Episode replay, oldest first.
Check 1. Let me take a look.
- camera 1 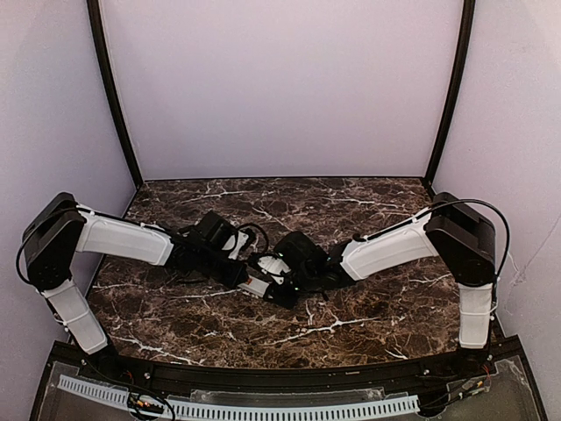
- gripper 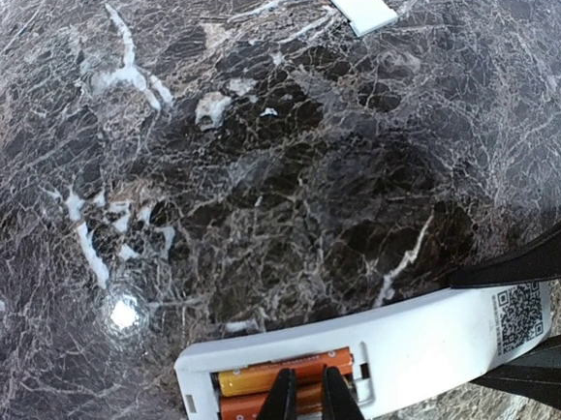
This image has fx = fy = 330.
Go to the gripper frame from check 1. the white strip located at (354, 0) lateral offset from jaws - right by 1 inch
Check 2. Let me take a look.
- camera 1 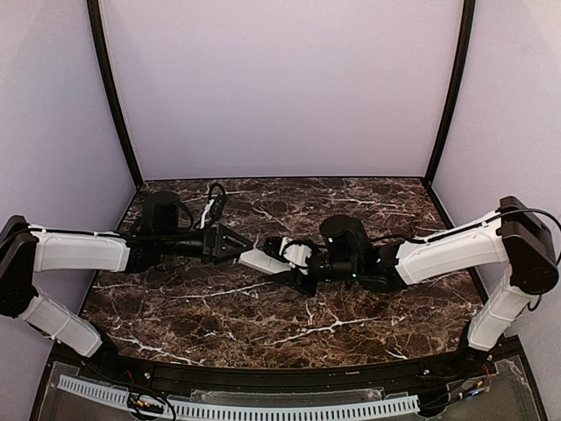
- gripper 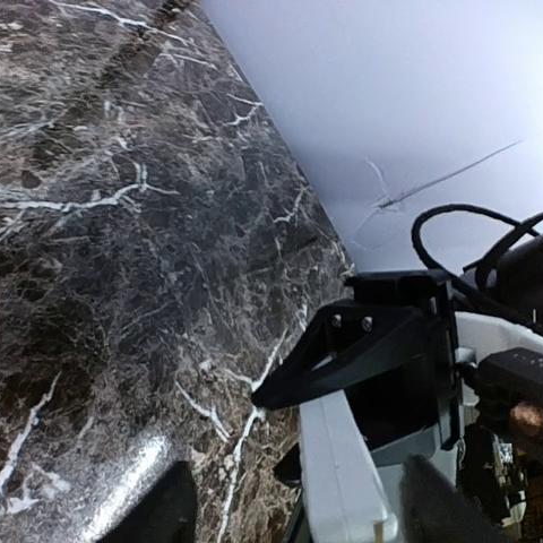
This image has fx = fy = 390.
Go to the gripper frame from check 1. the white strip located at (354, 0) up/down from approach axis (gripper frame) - up by 5 inches
